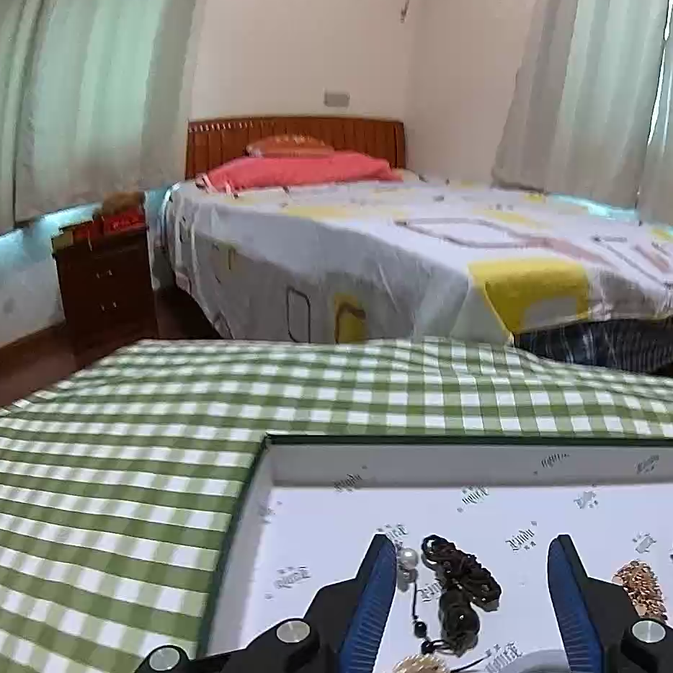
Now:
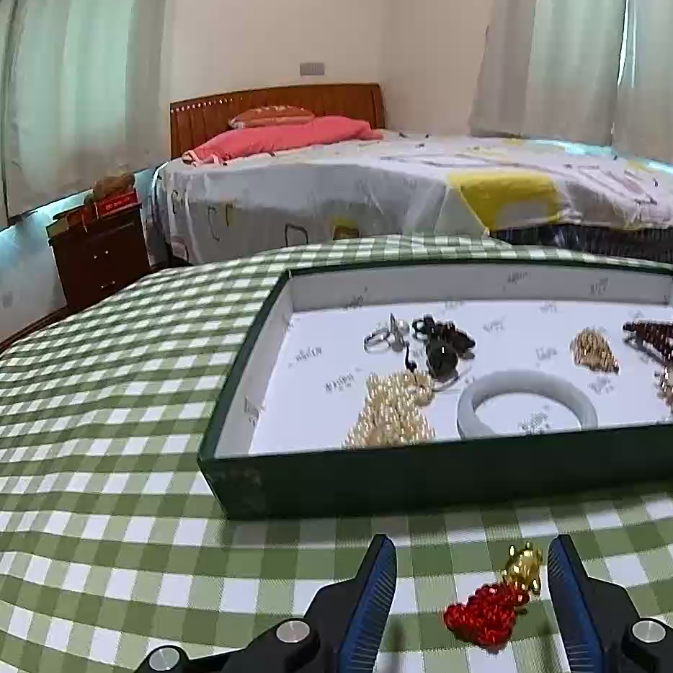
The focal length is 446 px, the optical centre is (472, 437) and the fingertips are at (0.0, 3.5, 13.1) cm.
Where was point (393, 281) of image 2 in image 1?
[399, 460]
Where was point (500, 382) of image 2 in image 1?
[530, 663]
